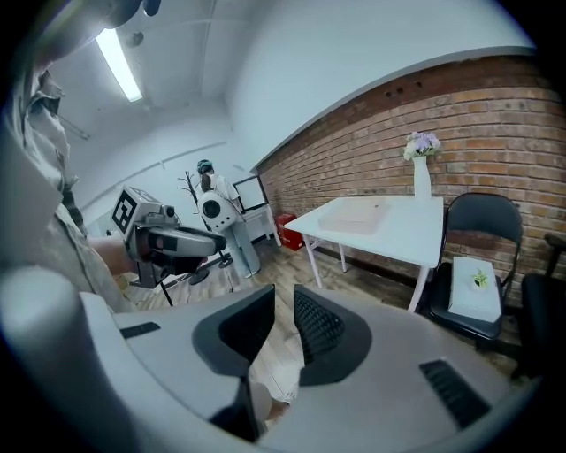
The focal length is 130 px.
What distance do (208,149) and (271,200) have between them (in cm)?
159.7

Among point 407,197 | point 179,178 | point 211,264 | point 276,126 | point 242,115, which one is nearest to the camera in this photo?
point 407,197

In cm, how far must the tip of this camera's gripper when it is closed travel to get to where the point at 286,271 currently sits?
168.4

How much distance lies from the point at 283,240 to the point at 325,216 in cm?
163.3

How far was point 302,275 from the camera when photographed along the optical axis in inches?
58.92

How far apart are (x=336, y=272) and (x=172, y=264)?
147.1 centimetres

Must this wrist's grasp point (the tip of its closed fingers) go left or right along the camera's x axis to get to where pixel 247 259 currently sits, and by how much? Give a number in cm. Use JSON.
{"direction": "left", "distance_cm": 50.4}

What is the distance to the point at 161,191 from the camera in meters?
1.85

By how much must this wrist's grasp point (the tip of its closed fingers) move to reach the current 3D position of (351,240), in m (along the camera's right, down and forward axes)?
(0.275, 0.020, 0.389)

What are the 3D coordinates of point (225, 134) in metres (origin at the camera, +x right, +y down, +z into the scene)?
(-1.169, -1.753, 2.300)

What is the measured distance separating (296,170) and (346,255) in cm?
114.4

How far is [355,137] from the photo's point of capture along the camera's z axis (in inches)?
31.94

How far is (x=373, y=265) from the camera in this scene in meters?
1.12

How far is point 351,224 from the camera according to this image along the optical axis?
20.66 inches

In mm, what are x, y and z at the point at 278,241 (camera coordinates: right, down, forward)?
(-104, 344, 2366)

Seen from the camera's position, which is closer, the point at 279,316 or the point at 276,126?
the point at 279,316

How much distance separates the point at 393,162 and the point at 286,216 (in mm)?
1534

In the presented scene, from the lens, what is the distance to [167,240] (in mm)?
154

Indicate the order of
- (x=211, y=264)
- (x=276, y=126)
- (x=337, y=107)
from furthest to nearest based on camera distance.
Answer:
(x=211, y=264)
(x=276, y=126)
(x=337, y=107)

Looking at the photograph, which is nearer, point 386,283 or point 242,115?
point 386,283

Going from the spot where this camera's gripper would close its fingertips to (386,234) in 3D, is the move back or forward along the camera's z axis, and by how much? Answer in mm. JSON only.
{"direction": "forward", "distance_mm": 327}

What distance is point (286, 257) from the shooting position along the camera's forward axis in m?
1.99

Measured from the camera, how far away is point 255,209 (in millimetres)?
2055

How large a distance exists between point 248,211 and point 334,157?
1.49 m

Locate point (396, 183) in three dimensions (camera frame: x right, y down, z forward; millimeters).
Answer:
(733, -249, 702)

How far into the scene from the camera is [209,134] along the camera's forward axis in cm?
213.0

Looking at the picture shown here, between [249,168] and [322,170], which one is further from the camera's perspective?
[249,168]
